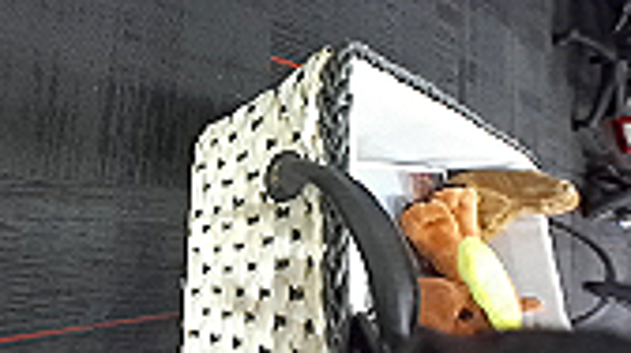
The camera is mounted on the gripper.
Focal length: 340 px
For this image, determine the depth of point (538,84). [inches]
It's about 53 in away.

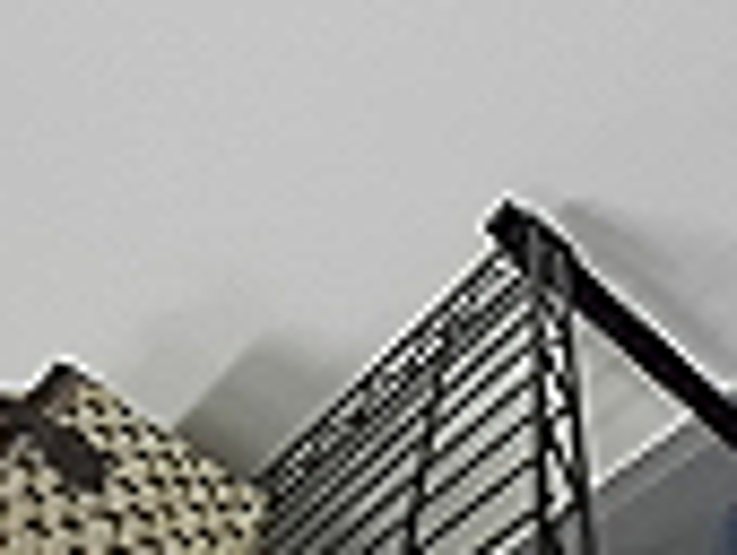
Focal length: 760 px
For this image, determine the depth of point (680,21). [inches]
It's about 17 in away.

